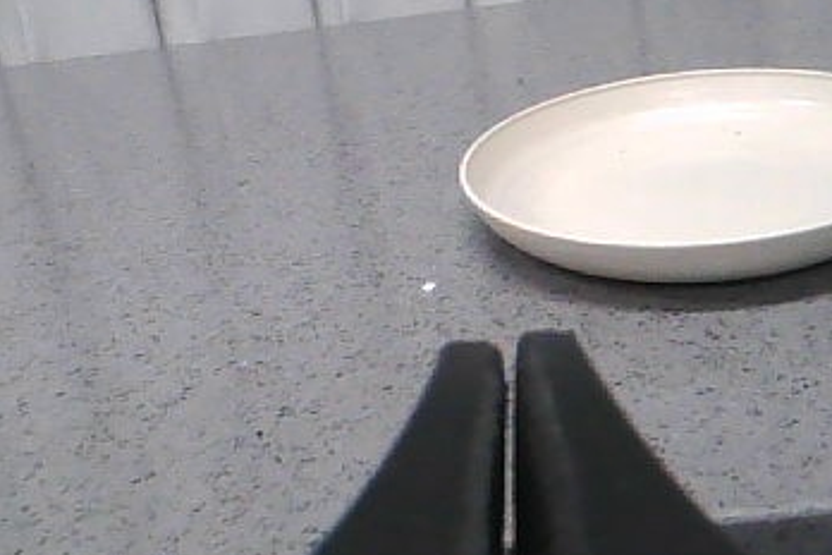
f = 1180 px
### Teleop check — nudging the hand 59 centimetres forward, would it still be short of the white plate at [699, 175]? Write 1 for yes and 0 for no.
0

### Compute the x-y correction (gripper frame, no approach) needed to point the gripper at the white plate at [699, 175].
Move the gripper 3.7 inches to the right and 5.4 inches down.

